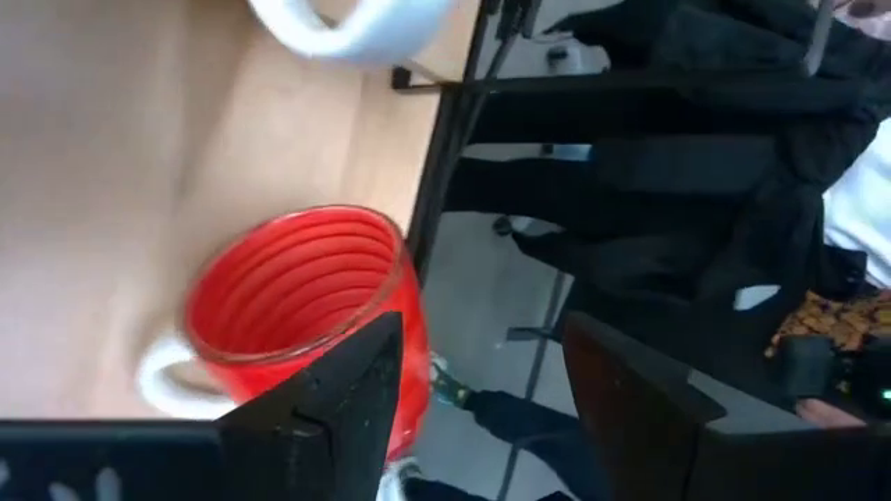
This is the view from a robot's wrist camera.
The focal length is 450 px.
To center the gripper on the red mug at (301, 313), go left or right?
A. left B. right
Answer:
A
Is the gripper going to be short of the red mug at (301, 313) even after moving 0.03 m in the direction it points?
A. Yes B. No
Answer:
A
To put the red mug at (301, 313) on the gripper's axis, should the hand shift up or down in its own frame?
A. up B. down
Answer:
B
